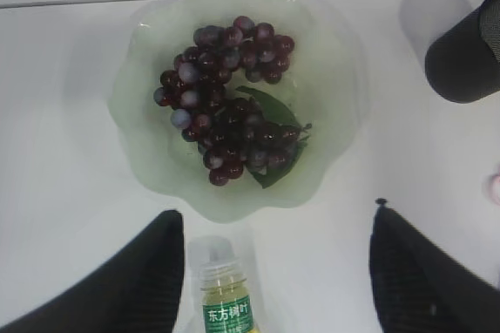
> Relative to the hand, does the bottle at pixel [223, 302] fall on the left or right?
My answer: left.
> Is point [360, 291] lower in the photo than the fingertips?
Yes.
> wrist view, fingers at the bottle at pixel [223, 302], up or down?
Shift down.
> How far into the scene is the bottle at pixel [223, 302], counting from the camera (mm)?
Its depth is about 353mm.
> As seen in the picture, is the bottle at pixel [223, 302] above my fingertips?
No.
